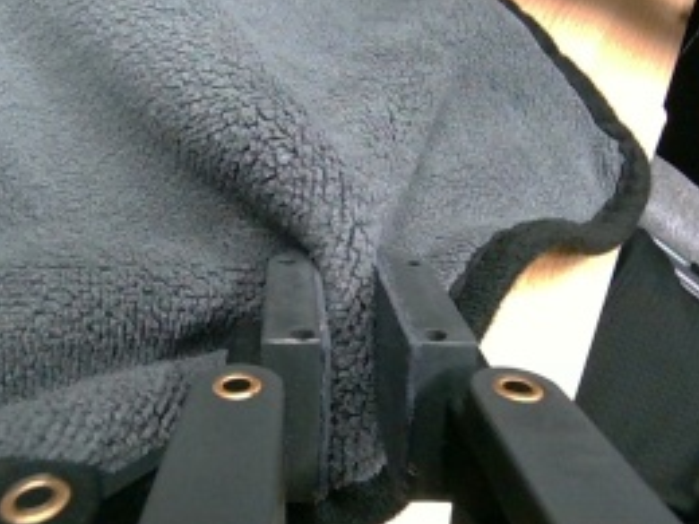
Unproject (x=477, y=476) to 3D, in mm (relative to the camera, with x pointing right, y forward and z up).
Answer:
(15, 70, -25)

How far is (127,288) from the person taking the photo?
0.09 m

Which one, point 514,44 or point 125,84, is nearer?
point 125,84

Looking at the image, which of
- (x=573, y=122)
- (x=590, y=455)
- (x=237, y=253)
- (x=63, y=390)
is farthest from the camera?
(x=573, y=122)

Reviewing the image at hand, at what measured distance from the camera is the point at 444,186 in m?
0.15

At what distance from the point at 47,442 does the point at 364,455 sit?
0.155 ft

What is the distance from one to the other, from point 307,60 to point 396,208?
6.0cm

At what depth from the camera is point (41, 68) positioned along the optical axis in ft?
0.42

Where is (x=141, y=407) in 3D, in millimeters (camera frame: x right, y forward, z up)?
(-31, 85, -22)

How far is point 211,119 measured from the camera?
11.2 centimetres

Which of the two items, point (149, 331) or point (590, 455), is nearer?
point (590, 455)

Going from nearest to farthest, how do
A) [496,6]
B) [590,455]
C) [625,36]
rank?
1. [590,455]
2. [496,6]
3. [625,36]

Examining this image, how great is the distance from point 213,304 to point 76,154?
0.05 meters

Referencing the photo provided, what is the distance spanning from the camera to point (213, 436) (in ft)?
0.20

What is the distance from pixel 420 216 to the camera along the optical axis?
140mm

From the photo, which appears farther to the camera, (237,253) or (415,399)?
(237,253)

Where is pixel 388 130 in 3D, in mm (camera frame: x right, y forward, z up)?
(10, 154, 34)

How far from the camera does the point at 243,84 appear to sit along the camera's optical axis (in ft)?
0.38

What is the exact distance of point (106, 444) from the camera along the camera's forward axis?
8.0 centimetres

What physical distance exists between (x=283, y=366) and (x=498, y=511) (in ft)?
0.10

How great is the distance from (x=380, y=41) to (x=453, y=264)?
3.40 inches

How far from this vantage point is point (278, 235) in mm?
111
